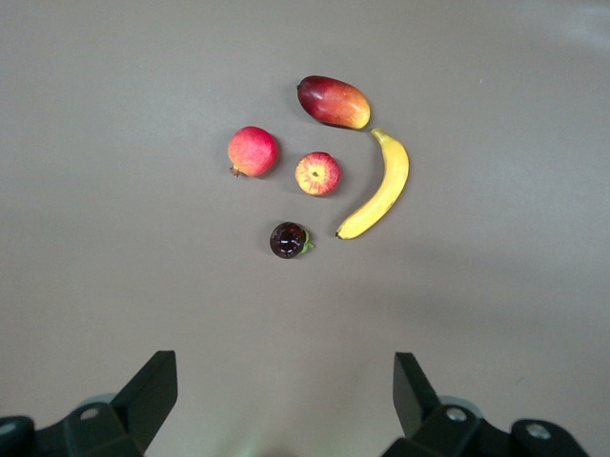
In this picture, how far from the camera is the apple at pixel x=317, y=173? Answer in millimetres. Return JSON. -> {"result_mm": 574}
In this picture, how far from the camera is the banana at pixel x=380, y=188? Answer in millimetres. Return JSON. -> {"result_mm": 600}
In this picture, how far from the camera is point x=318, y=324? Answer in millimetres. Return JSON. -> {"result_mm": 675}
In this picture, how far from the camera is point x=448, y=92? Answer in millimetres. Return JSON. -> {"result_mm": 599}
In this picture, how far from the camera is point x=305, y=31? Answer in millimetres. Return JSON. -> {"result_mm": 602}
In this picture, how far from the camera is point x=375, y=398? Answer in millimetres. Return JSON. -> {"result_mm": 687}
